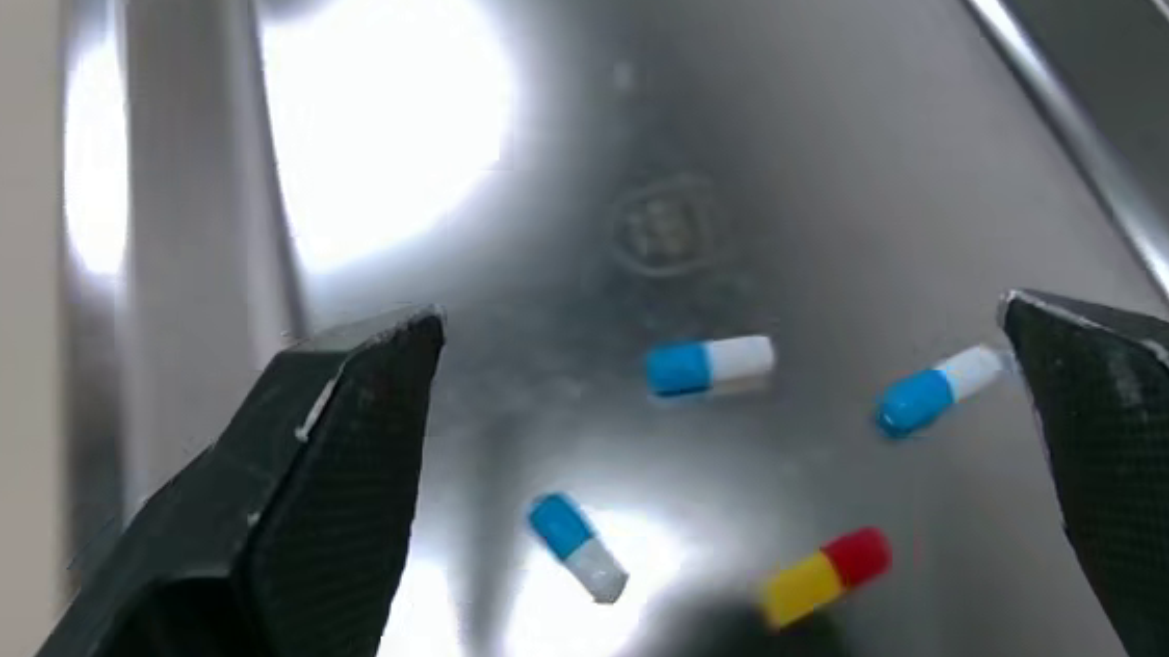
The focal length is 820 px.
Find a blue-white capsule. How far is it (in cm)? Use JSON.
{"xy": [556, 520], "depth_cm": 12.6}
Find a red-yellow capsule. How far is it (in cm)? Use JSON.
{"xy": [851, 560], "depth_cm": 12.2}
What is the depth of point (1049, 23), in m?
0.172
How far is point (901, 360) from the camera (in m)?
0.142
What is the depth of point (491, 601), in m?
0.123
